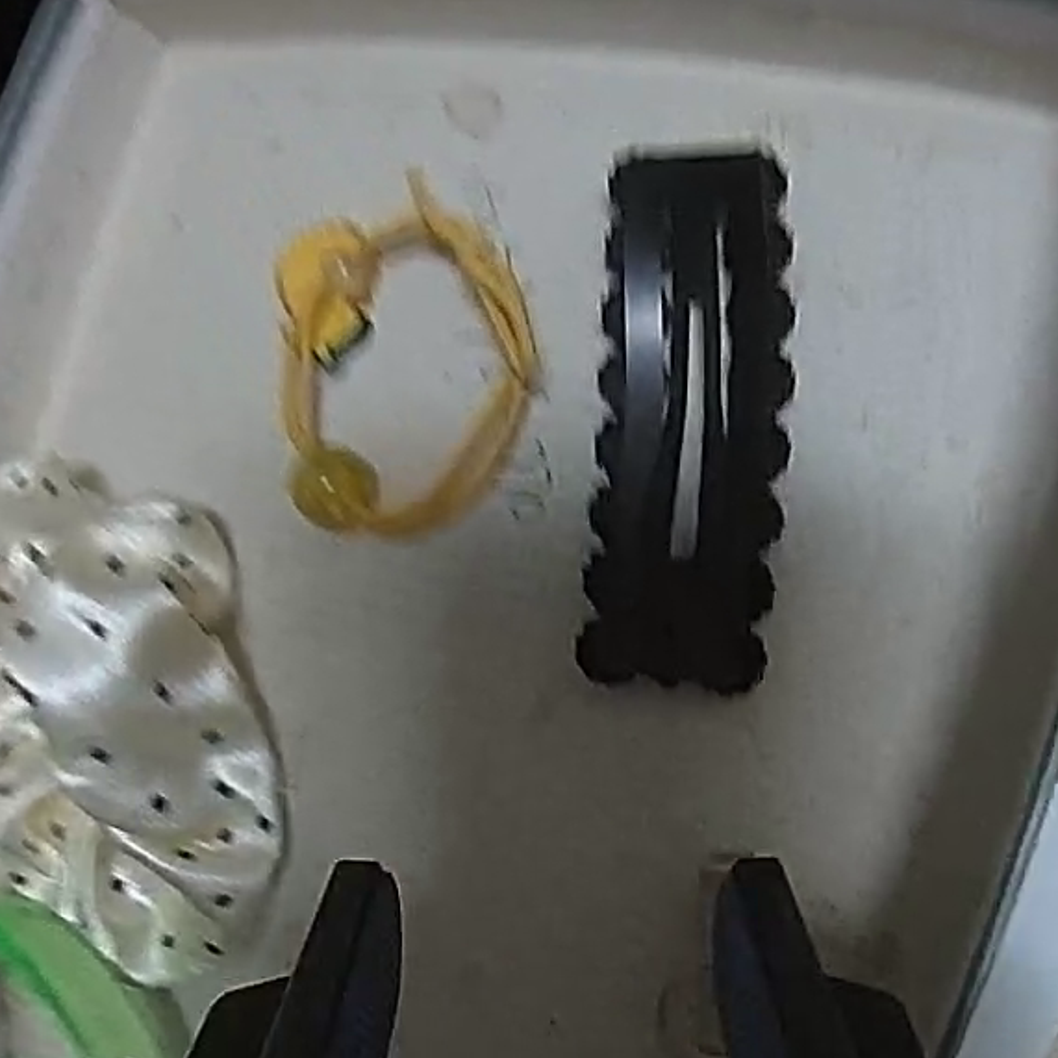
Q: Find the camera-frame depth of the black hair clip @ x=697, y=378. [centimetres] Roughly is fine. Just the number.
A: 16
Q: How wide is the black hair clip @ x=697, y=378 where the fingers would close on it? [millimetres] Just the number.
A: 26
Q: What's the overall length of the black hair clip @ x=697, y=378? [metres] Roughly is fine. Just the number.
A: 0.08
